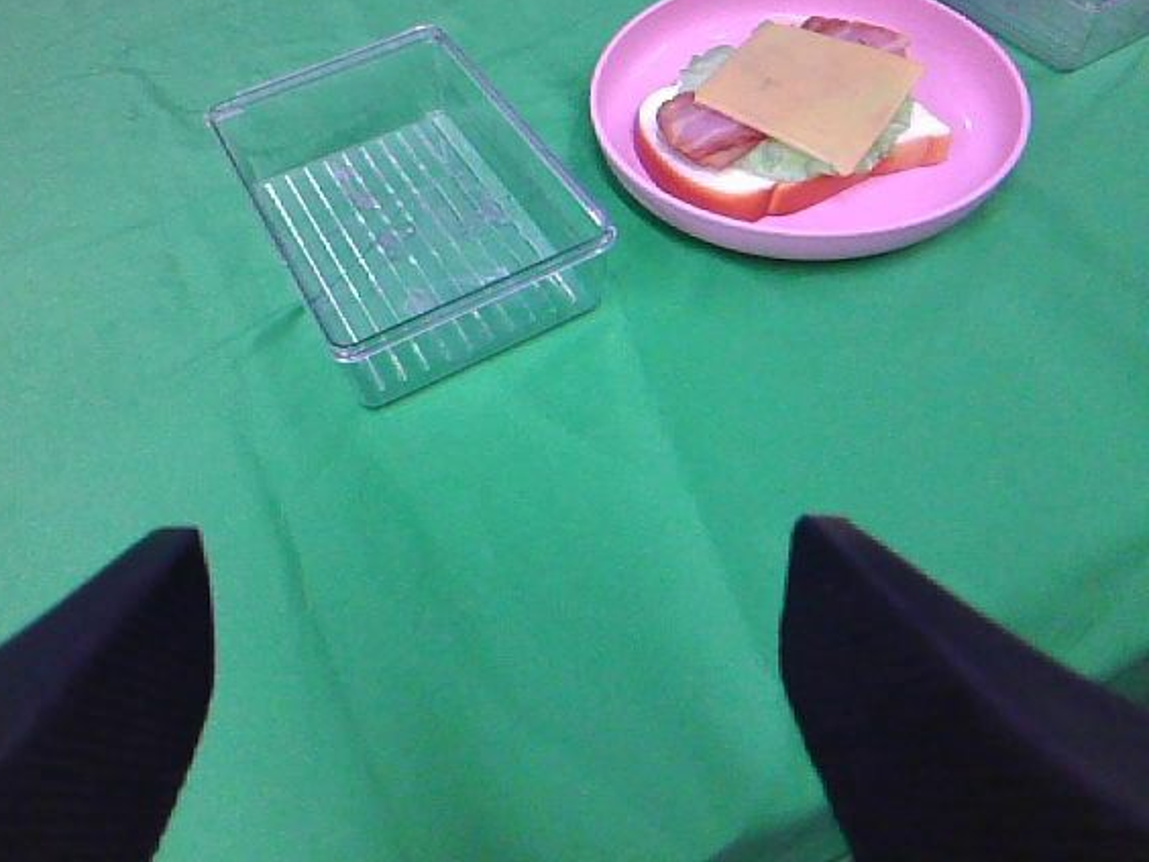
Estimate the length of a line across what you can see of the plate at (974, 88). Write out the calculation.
Physical span ≈ 20.7 cm
Edges: (591, 115), (1029, 115)
Span in the image = 1029 − 591 = 438 px
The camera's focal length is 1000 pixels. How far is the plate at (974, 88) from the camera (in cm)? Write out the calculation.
Depth = focal length × physical span / span in the image = 1000 × 20.7 / 438 = 47.3 cm
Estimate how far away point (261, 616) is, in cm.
38.5
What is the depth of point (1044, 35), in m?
0.548
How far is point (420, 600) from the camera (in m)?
0.382
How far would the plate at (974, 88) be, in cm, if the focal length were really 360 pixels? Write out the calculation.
Depth = focal length × physical span / span in the image = 360 × 20.7 / 438 = 17.0 cm
